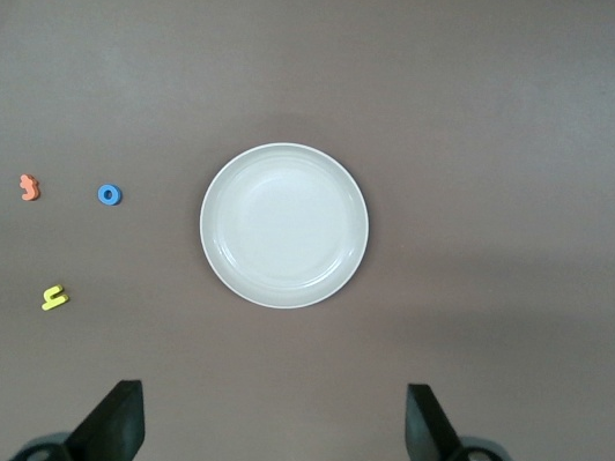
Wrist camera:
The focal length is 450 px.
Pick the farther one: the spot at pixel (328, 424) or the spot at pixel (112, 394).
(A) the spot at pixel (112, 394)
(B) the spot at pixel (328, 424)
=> (B) the spot at pixel (328, 424)
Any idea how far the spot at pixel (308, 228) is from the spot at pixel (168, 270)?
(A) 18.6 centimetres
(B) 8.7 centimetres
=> (A) 18.6 centimetres
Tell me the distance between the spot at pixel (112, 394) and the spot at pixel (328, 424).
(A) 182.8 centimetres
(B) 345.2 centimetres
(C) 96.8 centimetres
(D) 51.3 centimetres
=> (D) 51.3 centimetres
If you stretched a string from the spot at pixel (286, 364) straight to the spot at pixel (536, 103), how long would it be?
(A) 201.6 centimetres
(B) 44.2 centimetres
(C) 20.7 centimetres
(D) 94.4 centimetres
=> (B) 44.2 centimetres
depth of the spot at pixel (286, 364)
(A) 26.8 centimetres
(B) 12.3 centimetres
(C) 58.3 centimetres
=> (C) 58.3 centimetres
